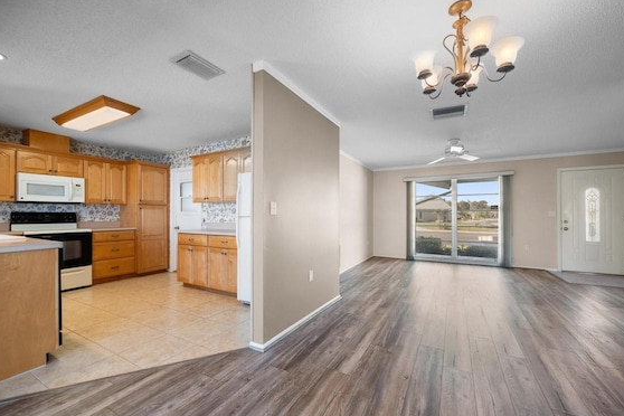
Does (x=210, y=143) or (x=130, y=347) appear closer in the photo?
(x=130, y=347)

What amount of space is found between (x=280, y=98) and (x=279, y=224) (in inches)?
47.4

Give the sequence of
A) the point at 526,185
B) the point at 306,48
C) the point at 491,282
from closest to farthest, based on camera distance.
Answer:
the point at 306,48
the point at 491,282
the point at 526,185

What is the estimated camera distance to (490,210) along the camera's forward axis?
6.33 metres

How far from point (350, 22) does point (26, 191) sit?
5.06 meters

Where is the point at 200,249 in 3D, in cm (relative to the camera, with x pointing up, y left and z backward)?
(-67, 176, -411)

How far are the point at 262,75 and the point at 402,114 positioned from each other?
2.01m

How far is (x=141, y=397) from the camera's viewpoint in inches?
66.5

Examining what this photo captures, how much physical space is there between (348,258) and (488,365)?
12.3ft

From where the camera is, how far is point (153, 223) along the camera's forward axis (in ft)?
17.4

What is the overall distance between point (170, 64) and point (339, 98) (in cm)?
172

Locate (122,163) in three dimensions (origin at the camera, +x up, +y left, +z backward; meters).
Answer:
(0.85, 3.71, -5.12)

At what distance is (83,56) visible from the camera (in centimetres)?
221

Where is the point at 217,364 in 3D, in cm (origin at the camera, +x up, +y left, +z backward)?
(-128, 77, -209)

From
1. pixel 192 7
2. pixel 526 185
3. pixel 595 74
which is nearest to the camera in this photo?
pixel 192 7

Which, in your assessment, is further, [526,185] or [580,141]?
[526,185]

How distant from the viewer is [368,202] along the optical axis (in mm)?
7138

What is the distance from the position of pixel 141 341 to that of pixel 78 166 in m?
3.73

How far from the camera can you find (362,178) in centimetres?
671

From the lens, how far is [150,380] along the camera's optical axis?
73.2 inches

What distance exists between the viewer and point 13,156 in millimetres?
3803

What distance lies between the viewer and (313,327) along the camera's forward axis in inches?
110

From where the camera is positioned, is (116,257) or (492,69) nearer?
(492,69)
